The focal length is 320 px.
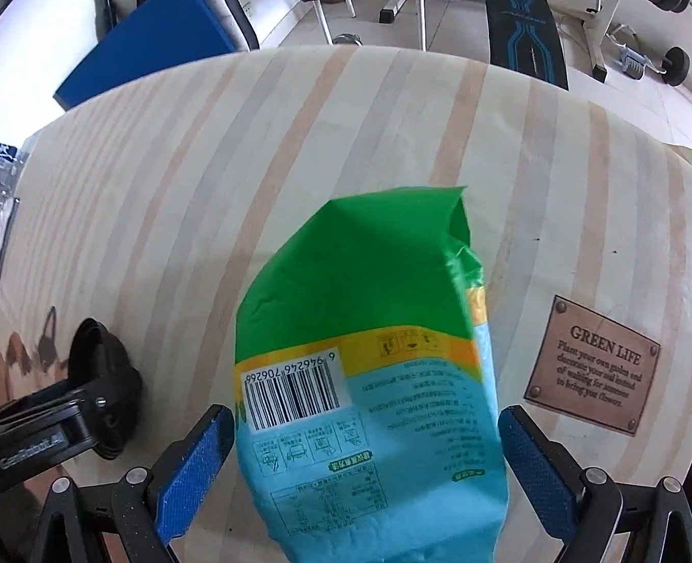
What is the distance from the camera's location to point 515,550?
0.096 meters

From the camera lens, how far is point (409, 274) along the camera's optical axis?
0.294 feet

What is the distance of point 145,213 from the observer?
0.585 feet

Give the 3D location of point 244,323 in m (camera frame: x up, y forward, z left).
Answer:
(-0.013, 0.098, 0.033)

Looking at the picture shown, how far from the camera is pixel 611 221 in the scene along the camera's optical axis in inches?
4.57

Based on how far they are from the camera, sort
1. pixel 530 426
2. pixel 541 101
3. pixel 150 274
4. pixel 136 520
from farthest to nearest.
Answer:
1. pixel 150 274
2. pixel 541 101
3. pixel 530 426
4. pixel 136 520

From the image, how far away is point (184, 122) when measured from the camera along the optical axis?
0.187m

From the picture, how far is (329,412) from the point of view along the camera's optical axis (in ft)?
0.286

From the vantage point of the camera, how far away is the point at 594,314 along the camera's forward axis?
4.40 inches

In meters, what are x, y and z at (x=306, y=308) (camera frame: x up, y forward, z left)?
(-0.008, 0.095, 0.012)

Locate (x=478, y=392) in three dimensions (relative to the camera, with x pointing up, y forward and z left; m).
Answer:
(-0.033, 0.085, -0.040)

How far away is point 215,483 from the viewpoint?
0.134 m

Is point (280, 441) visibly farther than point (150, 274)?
No

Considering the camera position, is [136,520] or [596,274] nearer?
[136,520]

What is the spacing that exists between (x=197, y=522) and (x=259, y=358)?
139 mm

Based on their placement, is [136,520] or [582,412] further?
[582,412]

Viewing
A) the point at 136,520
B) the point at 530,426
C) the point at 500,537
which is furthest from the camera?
the point at 500,537

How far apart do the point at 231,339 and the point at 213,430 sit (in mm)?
61

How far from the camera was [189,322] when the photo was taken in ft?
0.504

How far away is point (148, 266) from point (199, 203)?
51mm

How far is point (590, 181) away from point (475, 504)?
158mm

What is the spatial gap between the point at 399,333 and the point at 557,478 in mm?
61

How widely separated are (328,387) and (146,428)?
14.3 cm
